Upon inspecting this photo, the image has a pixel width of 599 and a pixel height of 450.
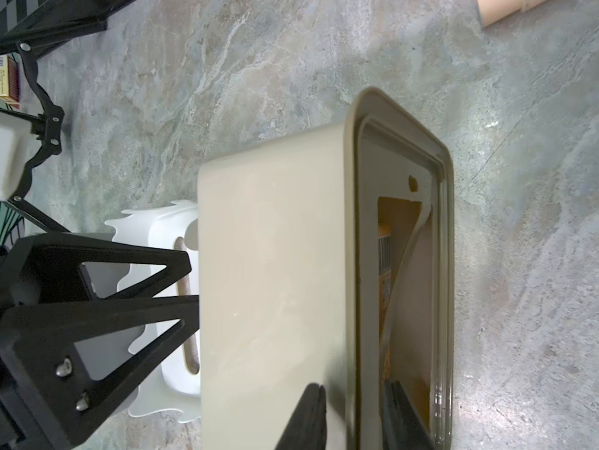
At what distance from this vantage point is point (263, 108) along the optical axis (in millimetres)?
259

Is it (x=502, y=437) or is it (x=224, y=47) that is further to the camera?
(x=224, y=47)

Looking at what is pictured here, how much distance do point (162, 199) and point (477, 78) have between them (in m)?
0.312

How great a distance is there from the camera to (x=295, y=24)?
0.781 feet

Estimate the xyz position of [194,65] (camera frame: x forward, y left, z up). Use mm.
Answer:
(305, 98, 143)

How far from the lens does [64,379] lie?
14.7 centimetres

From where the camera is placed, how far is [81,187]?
17.10 inches

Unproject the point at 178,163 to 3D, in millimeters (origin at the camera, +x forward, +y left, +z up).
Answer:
(323, 119, 58)

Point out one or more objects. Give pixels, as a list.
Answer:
- wrapped pack (383, 262)

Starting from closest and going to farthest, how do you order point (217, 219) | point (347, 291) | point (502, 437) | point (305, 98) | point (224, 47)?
point (347, 291) → point (217, 219) → point (502, 437) → point (305, 98) → point (224, 47)

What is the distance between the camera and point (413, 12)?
18.4 cm

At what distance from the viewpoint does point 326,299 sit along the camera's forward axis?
0.320 ft

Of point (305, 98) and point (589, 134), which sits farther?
point (305, 98)

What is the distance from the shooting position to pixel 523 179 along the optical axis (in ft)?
0.494

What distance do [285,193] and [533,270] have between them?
149mm

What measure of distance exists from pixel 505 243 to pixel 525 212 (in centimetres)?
2.0

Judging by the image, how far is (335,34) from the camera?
0.218 m

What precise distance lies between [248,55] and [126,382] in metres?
0.239
